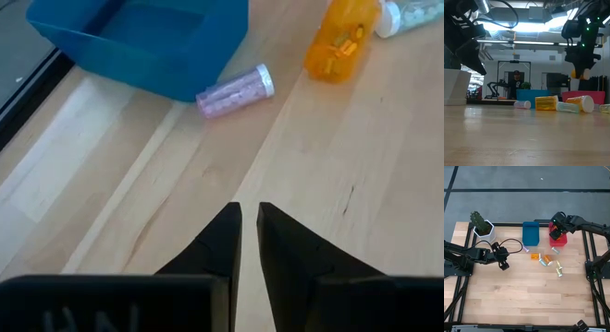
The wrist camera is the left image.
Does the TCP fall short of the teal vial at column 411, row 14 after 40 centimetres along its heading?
No.
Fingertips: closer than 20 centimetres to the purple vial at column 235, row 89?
Yes.
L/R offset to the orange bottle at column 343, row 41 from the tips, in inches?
Right 3.4 inches.
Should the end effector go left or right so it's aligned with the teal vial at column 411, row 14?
Right.
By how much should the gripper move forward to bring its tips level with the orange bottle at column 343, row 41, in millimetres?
158 millimetres.
